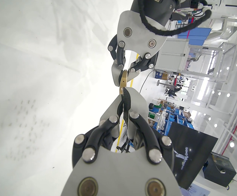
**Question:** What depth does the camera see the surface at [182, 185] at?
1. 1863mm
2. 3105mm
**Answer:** 1

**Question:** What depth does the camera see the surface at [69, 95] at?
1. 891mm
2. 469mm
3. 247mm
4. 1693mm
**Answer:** 3

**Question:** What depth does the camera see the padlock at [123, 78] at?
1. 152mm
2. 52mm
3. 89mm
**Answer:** 1

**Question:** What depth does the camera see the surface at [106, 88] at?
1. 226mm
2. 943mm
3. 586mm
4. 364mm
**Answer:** 4

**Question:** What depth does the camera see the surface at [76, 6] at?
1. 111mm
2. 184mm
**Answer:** 2

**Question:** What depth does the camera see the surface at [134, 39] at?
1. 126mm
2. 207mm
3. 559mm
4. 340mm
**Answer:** 1

